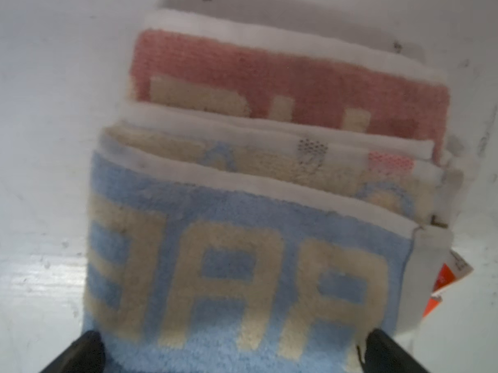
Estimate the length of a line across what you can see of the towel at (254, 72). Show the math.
Actual size ≈ 11.6 cm
Opposite edges: (134, 48), (447, 113)
Apparent size = √((447 − 134)² + (113 − 48)²) = 320 px
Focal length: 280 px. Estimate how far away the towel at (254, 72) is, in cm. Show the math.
Distance = focal length × actual size / apparent size = 280 × 11.6 / 320 = 10.2 cm
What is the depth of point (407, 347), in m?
0.146
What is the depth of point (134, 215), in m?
0.084
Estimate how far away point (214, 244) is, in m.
0.090
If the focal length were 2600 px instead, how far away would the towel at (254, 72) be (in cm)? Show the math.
Distance = focal length × actual size / apparent size = 2600 × 11.6 / 320 = 94.2 cm
